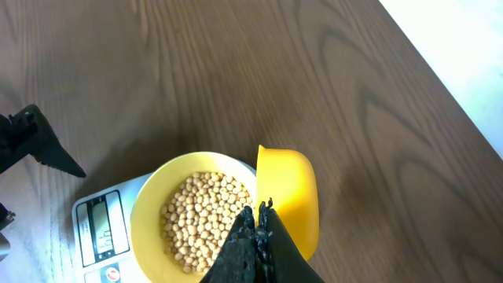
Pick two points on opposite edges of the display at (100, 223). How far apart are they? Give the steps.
Actual size ~ 5.2 cm
Opposite edges: (98, 204), (105, 251)
Size in pixels = sqrt((105 - 98)**2 + (251 - 204)**2) = 48 px
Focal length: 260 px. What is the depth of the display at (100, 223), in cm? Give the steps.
Depth = focal length * actual size / size in pixels = 260 * 5.2 / 48 = 28.2 cm
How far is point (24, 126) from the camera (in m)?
0.205
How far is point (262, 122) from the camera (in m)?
0.333
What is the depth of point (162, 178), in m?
0.237
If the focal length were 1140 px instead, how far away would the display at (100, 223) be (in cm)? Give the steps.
Depth = focal length * actual size / size in pixels = 1140 * 5.2 / 48 = 123.5 cm
